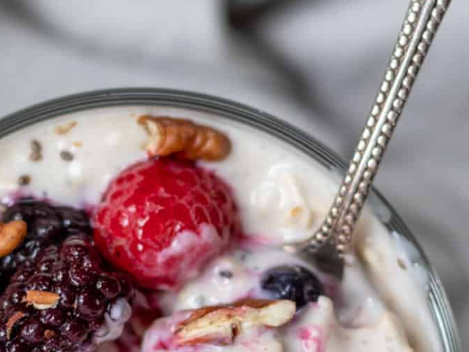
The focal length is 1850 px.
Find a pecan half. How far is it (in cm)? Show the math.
Position in the image: (233, 319)
Opposite edges: (176, 332), (296, 306)
Span in the image = √((296 - 176)² + (332 - 306)²) = 123 px
Actual span ≈ 1.6 cm
Depth = focal length · actual span / span in the image = 1850 · 1.6 / 123 = 24.1 cm
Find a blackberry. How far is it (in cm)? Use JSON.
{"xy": [47, 319], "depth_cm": 23.4}
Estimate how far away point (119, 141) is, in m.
0.259
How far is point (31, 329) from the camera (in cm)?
23.4
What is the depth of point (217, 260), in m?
0.251
